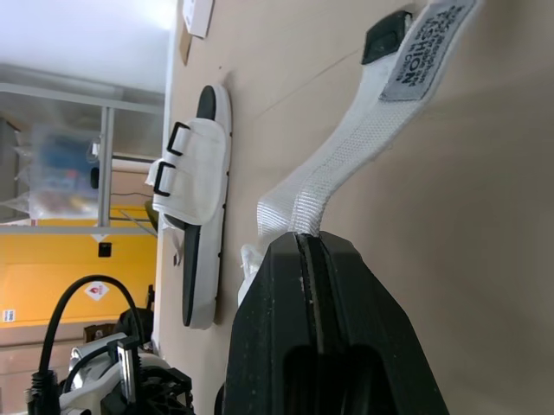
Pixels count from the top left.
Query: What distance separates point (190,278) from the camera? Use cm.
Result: 34.7
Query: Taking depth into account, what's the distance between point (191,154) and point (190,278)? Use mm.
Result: 126
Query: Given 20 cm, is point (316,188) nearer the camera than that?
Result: yes
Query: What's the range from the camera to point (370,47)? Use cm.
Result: 13.3
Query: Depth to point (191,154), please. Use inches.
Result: 13.4
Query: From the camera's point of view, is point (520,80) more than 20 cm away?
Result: no
